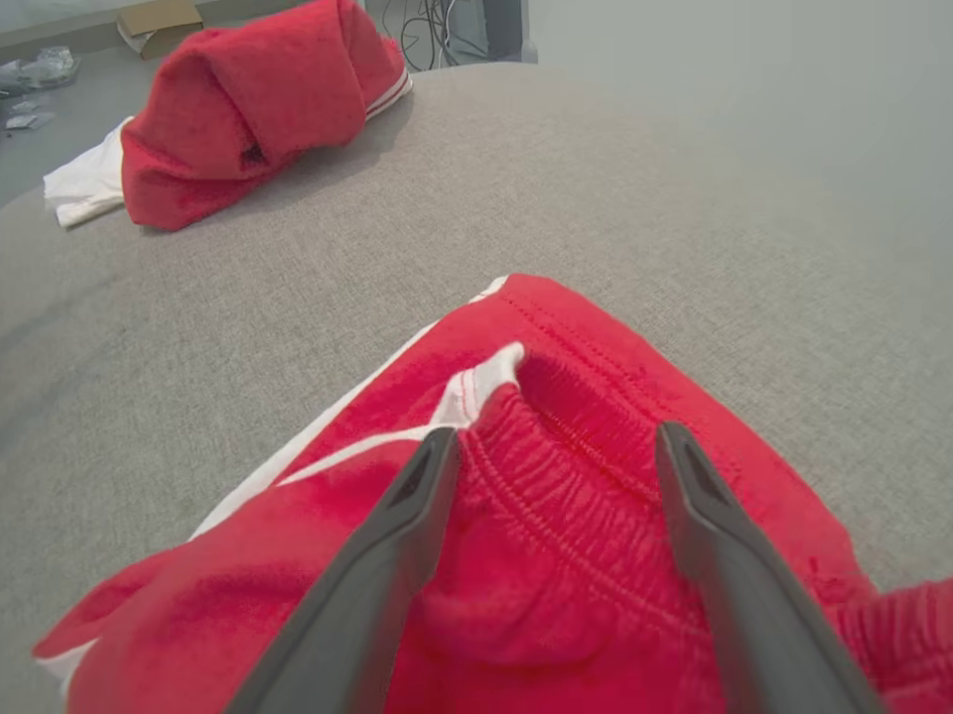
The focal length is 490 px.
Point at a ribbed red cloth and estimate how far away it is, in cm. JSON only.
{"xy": [270, 87], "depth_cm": 21.8}
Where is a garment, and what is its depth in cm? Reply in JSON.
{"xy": [557, 618], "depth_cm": 9.8}
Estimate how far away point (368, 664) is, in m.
0.06
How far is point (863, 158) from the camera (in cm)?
51.4
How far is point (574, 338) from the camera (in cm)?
14.7
